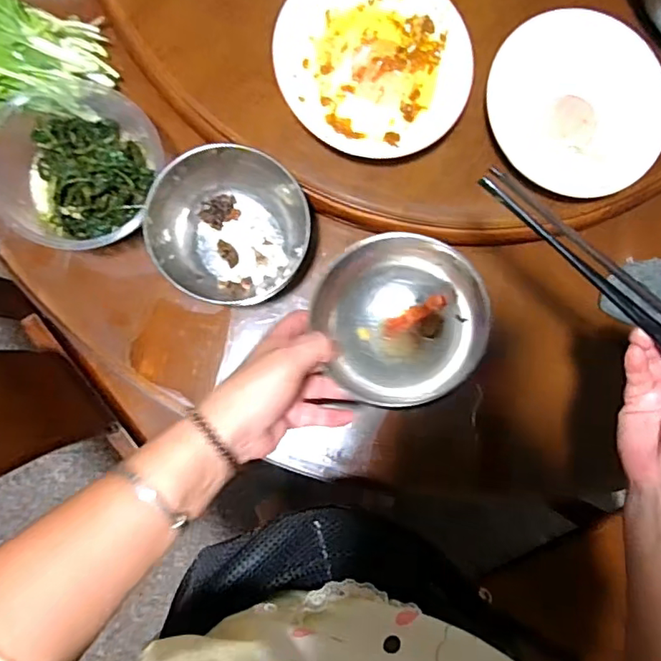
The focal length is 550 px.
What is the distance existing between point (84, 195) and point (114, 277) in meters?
0.08

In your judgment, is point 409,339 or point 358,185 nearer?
point 409,339

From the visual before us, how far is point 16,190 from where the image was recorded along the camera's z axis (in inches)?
21.17

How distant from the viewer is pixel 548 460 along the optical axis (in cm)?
58.6

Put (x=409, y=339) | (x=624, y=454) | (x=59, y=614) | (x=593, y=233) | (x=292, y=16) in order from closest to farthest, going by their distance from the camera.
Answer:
(x=59, y=614), (x=624, y=454), (x=409, y=339), (x=292, y=16), (x=593, y=233)

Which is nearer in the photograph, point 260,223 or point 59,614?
point 59,614

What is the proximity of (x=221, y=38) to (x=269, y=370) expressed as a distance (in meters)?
0.36

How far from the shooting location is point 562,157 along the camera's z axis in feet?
1.72

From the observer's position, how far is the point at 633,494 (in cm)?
34.7

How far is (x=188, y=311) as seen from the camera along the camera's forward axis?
56.2 cm

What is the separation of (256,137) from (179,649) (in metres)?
0.44

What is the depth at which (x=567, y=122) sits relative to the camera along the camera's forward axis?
527 millimetres

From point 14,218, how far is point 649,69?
59.1 cm

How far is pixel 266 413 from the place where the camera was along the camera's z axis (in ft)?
1.19

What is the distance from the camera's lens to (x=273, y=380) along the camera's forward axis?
1.201ft

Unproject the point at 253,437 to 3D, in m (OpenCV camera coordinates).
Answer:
(-0.047, 0.071, 0.362)

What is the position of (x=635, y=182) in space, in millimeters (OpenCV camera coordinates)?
(304, -145, 519)

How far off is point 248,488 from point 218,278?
83.9cm

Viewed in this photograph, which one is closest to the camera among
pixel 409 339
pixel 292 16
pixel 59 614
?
pixel 59 614

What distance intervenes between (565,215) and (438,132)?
0.15m

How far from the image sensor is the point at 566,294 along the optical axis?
0.53 m

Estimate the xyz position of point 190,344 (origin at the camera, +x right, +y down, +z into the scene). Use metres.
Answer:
(-0.132, 0.016, 0.563)
